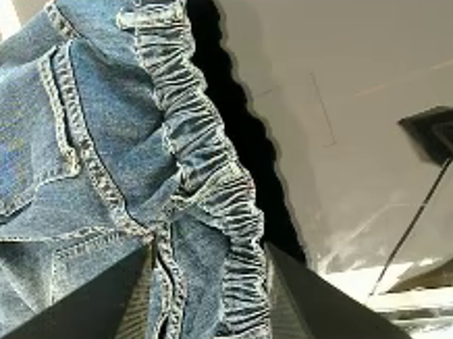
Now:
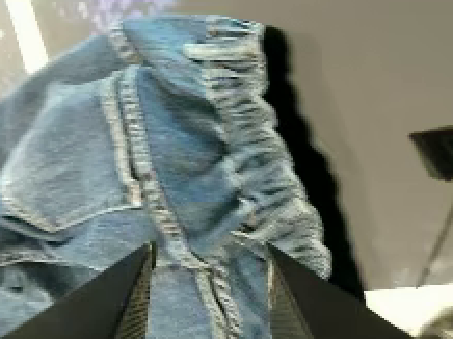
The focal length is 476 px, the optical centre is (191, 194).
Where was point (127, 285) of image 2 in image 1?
on the gripper
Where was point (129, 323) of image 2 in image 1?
on the gripper
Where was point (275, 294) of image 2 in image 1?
on the gripper
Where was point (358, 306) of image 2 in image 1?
on the gripper
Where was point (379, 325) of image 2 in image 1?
on the gripper
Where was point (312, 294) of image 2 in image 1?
on the gripper
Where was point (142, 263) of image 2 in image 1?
on the gripper
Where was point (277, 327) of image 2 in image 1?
on the gripper
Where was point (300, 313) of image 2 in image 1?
on the gripper
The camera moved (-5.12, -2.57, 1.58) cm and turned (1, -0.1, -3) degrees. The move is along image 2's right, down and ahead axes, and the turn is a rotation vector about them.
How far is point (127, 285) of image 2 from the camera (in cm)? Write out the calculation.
Match in image 1: it moves with the camera, so can't triangulate
Depth ≈ 12.8 cm
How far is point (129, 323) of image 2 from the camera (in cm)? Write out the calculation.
Match in image 1: it moves with the camera, so can't triangulate
Depth ≈ 13.1 cm
